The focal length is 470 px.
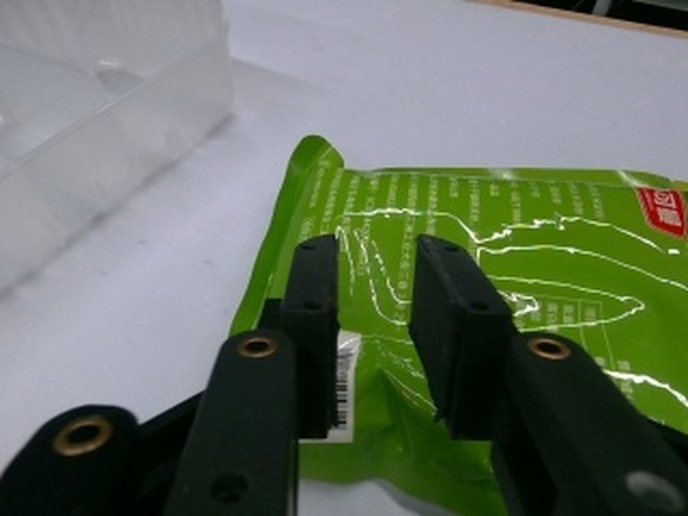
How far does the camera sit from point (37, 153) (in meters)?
0.18

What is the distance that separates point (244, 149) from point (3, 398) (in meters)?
0.16

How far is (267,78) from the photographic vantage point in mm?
312

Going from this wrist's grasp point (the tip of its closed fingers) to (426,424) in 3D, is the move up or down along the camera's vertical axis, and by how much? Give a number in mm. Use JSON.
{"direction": "down", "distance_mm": 40}

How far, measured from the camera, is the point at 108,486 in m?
0.05

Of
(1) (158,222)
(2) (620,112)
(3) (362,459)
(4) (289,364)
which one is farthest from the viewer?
(2) (620,112)

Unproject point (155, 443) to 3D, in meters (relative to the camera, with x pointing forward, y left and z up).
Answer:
(0.064, 0.026, -0.026)

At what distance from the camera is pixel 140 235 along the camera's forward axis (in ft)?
0.73

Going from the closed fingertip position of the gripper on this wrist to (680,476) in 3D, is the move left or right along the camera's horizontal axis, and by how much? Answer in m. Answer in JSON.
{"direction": "right", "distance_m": 0.028}

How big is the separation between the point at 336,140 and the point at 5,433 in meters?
0.20

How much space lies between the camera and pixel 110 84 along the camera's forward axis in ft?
1.02

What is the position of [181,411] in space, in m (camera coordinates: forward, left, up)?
(0.068, 0.024, -0.023)

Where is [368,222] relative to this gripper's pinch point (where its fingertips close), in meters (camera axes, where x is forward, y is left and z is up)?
(0.058, -0.002, 0.019)

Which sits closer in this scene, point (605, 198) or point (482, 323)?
point (482, 323)

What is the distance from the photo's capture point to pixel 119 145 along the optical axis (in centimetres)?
21.7

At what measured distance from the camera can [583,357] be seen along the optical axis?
0.07 metres

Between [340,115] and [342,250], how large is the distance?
0.476 feet

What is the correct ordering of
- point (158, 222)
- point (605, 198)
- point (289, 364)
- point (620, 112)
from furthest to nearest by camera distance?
point (620, 112) → point (158, 222) → point (605, 198) → point (289, 364)

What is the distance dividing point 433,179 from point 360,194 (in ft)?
0.10

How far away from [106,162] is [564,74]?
0.925ft

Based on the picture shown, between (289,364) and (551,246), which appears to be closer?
(289,364)

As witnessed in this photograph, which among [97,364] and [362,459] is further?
[97,364]

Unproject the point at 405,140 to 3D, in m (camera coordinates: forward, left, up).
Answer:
(0.266, -0.035, 0.067)

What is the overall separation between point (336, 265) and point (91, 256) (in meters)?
0.17

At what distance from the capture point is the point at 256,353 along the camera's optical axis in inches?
2.77

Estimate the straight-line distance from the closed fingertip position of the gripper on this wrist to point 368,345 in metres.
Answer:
0.04

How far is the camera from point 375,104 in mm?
290
